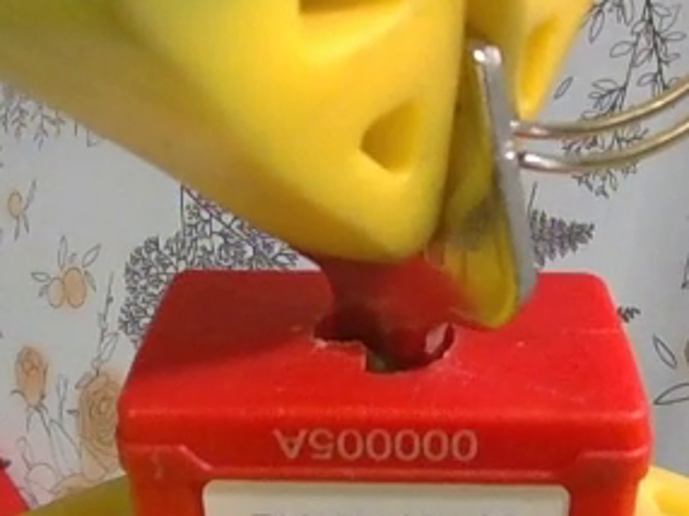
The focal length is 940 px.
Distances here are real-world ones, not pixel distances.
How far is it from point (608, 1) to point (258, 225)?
0.488 ft

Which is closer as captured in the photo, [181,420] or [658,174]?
[181,420]

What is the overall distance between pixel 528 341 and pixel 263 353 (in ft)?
0.066

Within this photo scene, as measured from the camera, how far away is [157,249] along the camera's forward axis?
280 millimetres

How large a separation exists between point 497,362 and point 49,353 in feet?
0.881

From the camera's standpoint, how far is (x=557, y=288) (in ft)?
0.255

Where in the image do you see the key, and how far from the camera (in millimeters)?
(492, 223), 64 millimeters

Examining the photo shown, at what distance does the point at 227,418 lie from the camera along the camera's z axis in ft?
0.219

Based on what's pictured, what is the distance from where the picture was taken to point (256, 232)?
0.838 ft

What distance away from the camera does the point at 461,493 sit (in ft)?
0.222

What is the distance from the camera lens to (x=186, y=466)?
0.224 ft

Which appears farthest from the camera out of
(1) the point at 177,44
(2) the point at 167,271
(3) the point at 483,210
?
(2) the point at 167,271

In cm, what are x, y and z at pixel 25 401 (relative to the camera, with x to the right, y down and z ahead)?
(-10.7, 4.8, 32.4)

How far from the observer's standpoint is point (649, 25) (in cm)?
18.5

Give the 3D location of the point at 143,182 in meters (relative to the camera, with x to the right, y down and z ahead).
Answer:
(-0.061, -0.023, 0.284)

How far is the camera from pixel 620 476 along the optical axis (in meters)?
0.066

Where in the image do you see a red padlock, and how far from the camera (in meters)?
(386,471), 0.067 meters
